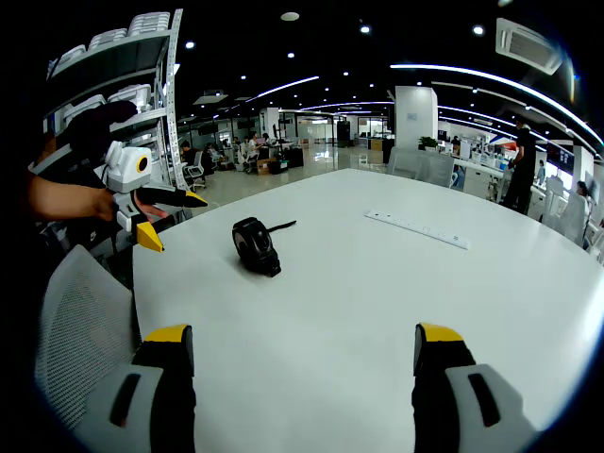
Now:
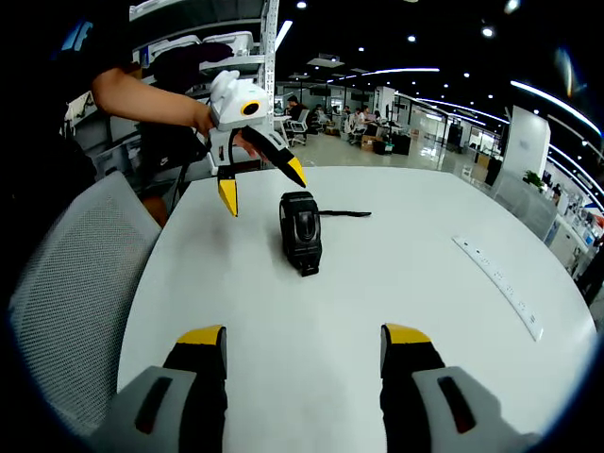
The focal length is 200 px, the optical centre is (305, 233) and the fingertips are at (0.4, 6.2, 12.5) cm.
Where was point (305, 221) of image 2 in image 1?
[260, 235]
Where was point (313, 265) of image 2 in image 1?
[277, 265]
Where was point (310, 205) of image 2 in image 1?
[258, 224]
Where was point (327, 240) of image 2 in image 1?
[277, 247]
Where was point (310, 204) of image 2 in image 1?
[258, 224]
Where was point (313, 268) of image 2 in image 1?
[277, 267]
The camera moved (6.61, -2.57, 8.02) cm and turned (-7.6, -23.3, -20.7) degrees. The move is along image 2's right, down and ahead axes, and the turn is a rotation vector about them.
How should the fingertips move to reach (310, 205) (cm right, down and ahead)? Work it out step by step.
Match in image 1: (258, 224)
Lens distortion: small
Without the rotation = (258, 224) rotated by (7.6, 23.3, 20.7) degrees = (350, 196)
Shift in x = 350 - 310 = 40 px
Pixels from centre = 350 - 305 = 45 px
Depth = (focal length · move right - pixels from centre · move ahead) / shift = (200 · 6.61 - 45 · 8.02) / 40 = (1322 - 360.9) / 40 = 961.1 / 40 = 24.0 cm
Right of the camera = (x - centre x) · depth / focal length = (310 - 305) · 24.0 / 200 = 0.6 cm
Down from the camera = (y - centre y) · depth / focal length = (205 - 233) · 24.0 / 200 = -3.4 cm
From the fingertips = (right, down, depth) - fingertips = (0.6, -3.4, 24.0) - (0.4, 6.2, 12.5) = (0.2, -9.6, 11.5) cm
Would the fingertips close on that exact spot? no
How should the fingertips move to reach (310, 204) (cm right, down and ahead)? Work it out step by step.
Match in image 1: (258, 224)
Lens distortion: small
Without the rotation = (258, 224) rotated by (7.6, 23.3, 20.7) degrees = (350, 196)
Shift in x = 350 - 310 = 40 px
Pixels from centre = 350 - 305 = 45 px
Depth = (focal length · move right - pixels from centre · move ahead) / shift = (200 · 6.61 - 45 · 8.02) / 40 = (1322 - 360.9) / 40 = 961.1 / 40 = 24.0 cm
Right of the camera = (x - centre x) · depth / focal length = (310 - 305) · 24.0 / 200 = 0.6 cm
Down from the camera = (y - centre y) · depth / focal length = (204 - 233) · 24.0 / 200 = -3.5 cm
From the fingertips = (right, down, depth) - fingertips = (0.6, -3.5, 24.0) - (0.4, 6.2, 12.5) = (0.2, -9.7, 11.5) cm
Would the fingertips close on that exact spot? no
